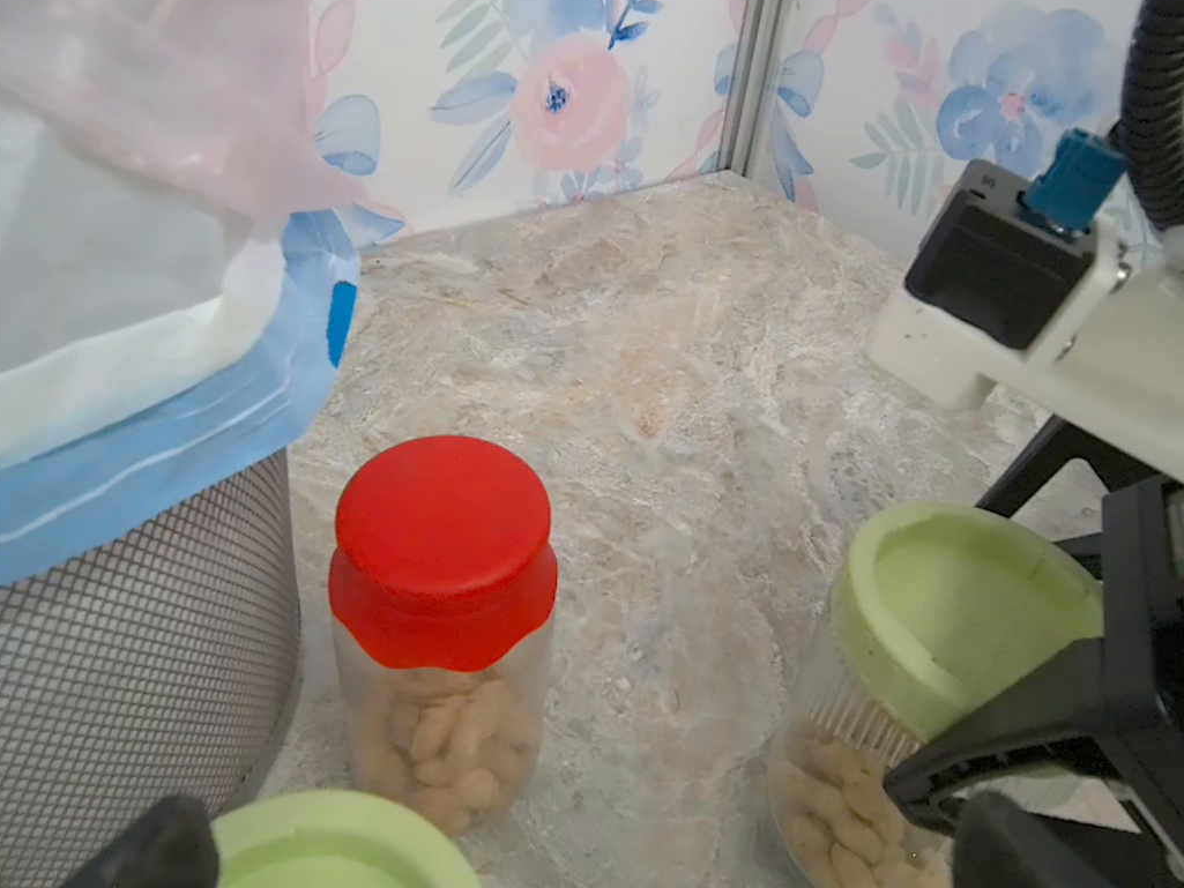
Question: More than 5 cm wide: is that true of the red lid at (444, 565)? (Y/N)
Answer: Y

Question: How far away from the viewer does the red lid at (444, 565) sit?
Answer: I'd say 217 mm.

